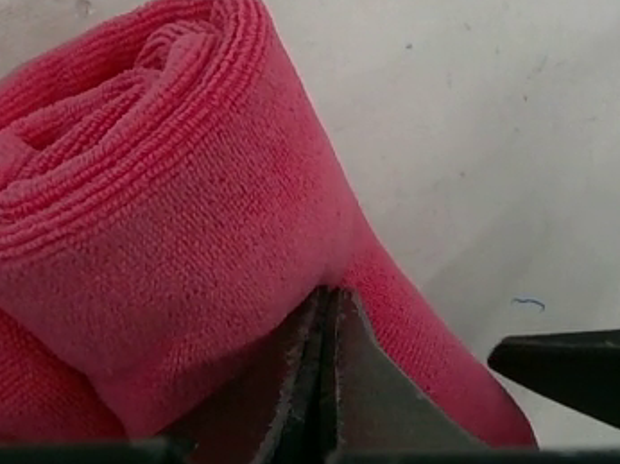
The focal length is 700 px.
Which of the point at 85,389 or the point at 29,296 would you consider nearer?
the point at 29,296

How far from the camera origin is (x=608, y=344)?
0.154 m

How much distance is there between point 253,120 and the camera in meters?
0.117

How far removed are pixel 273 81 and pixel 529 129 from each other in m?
0.162

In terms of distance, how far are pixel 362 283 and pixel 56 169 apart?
0.065 m

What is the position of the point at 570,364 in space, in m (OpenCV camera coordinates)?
(0.061, 0.031, 0.161)

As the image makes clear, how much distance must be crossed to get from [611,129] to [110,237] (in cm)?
25.3

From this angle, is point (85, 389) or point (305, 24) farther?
point (305, 24)

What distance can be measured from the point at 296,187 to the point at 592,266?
21.4 cm

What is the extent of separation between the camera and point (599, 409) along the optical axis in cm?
16.7

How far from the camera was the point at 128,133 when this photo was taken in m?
0.112

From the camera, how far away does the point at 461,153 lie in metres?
0.230

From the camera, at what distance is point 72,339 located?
0.390ft

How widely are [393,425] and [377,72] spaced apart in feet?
0.455

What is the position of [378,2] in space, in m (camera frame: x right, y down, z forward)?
(0.020, -0.067, 0.199)

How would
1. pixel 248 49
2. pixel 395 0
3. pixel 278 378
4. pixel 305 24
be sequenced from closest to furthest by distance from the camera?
pixel 278 378, pixel 248 49, pixel 305 24, pixel 395 0

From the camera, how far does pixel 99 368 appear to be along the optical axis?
0.124m

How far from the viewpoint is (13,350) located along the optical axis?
127 mm

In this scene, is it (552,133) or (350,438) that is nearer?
(350,438)

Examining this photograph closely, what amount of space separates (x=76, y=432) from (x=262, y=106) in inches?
2.77

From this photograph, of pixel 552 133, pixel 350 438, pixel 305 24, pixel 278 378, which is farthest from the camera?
pixel 552 133

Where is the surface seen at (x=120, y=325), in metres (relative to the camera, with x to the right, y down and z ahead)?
(-0.030, 0.015, 0.118)

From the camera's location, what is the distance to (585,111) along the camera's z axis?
0.280m
